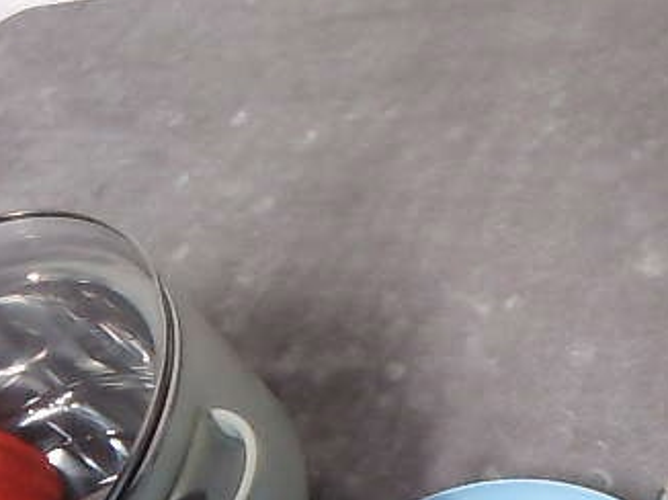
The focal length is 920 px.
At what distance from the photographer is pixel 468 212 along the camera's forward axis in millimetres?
546

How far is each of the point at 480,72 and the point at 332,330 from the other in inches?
8.86

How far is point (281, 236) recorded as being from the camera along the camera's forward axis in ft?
1.983

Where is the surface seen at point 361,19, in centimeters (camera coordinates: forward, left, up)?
(75.6, -2.3, 18.2)

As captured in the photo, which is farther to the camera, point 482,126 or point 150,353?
point 482,126

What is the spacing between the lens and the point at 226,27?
2.753 feet

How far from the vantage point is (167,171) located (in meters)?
0.714

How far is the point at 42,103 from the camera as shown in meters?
0.879

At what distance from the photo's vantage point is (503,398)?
44.3 cm

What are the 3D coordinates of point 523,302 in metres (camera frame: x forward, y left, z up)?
(0.479, -0.100, -0.027)

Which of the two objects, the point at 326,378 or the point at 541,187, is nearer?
the point at 326,378

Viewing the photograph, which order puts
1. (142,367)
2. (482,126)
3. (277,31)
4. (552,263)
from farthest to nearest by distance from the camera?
(277,31), (482,126), (552,263), (142,367)

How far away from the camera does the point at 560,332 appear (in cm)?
45.5

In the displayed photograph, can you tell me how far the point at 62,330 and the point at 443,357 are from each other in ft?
0.621

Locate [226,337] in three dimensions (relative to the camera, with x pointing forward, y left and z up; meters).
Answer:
(0.560, 0.064, -0.052)

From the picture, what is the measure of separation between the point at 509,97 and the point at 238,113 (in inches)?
8.78

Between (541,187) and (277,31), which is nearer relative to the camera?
(541,187)

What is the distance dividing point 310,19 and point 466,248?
334mm

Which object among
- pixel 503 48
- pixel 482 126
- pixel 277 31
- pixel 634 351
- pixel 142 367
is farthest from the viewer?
pixel 277 31

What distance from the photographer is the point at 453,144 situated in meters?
0.597

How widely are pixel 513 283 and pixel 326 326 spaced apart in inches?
4.35

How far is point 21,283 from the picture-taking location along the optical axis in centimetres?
45.6

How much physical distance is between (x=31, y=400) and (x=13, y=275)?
0.073 meters
